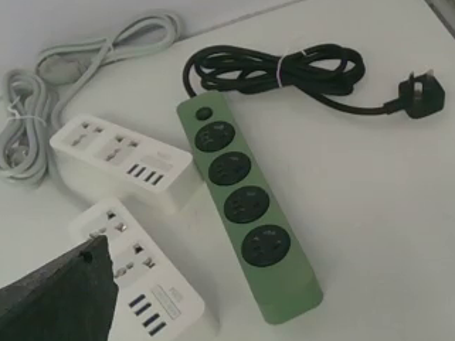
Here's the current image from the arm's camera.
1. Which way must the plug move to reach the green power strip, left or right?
left
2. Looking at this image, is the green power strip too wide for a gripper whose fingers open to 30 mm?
yes
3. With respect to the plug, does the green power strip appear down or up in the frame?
down
